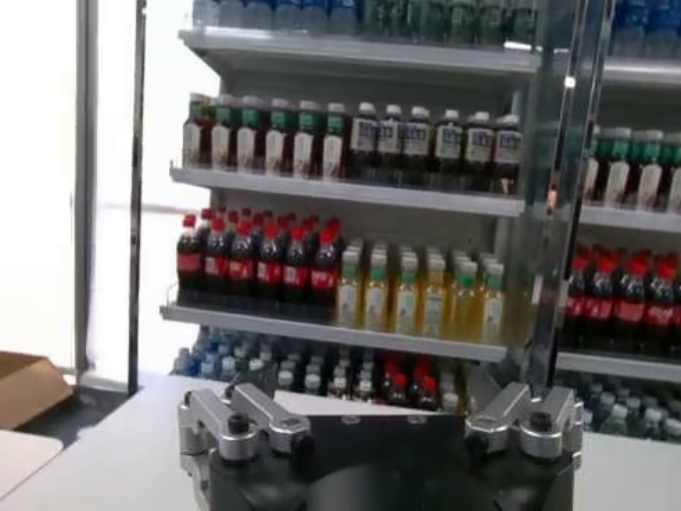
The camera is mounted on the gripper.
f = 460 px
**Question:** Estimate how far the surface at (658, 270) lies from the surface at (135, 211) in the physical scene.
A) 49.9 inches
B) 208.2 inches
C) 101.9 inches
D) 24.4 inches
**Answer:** A

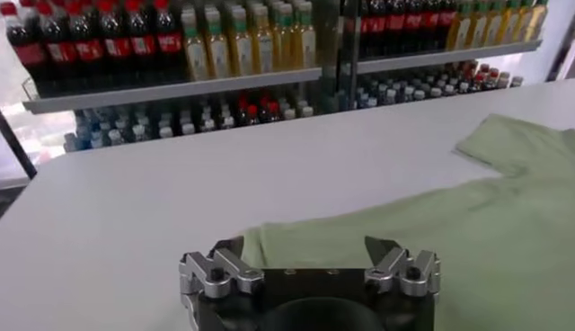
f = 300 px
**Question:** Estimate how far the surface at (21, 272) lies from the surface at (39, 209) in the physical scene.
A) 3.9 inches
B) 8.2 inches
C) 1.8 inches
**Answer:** A

